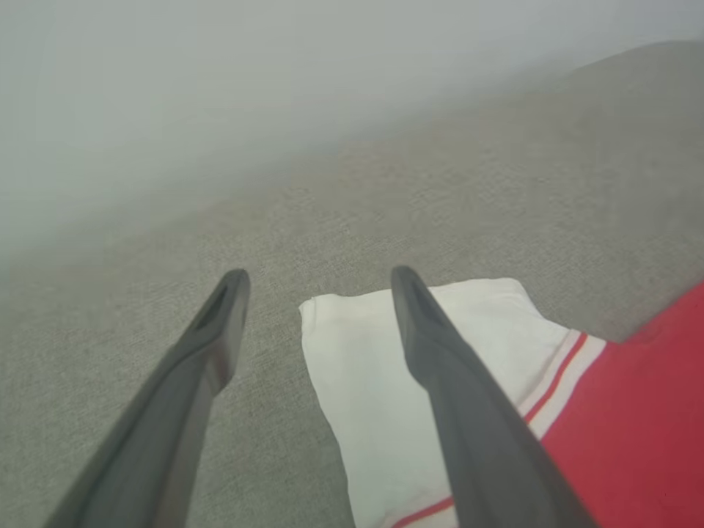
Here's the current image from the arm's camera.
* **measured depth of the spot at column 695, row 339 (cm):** 21.3
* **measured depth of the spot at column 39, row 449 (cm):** 18.9
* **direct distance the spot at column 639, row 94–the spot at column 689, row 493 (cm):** 37.2
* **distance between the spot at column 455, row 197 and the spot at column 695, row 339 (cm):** 17.2
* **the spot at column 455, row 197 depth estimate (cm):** 28.6
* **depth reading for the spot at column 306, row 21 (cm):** 36.2
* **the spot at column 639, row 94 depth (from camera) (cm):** 36.7
